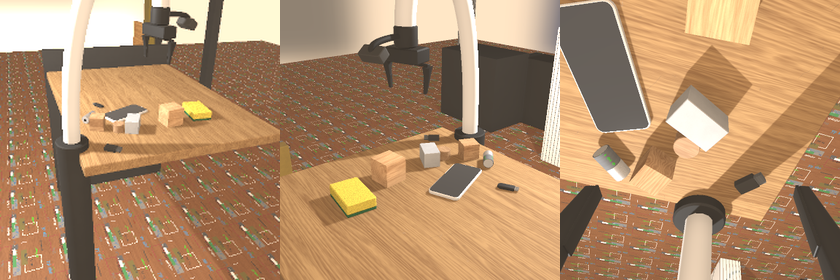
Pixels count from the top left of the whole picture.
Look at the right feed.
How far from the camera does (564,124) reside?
0.357 m

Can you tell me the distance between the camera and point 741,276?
6.285 ft

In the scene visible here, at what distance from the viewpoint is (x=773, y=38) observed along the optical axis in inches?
10.76

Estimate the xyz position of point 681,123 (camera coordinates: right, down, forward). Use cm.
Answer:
(-2.0, -1.9, 29.6)

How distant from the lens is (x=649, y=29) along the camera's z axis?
0.912 feet

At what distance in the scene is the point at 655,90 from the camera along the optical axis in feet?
1.045

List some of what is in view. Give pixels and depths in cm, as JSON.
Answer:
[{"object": "cube", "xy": [653, 171], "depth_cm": 33.9}, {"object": "phone", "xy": [601, 63], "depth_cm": 29.5}, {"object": "block", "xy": [722, 13], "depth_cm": 21.1}, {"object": "battery", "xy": [611, 162], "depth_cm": 36.1}, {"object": "box", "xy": [698, 118], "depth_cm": 29.1}, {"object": "plug", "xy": [749, 183], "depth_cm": 38.1}]

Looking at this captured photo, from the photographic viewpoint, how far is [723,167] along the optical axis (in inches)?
15.10

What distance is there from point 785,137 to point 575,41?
0.280 m

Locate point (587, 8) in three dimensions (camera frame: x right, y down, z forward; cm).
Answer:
(-11.3, -13.3, 26.4)

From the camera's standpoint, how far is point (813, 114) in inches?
12.67

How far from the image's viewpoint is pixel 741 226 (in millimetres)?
1576
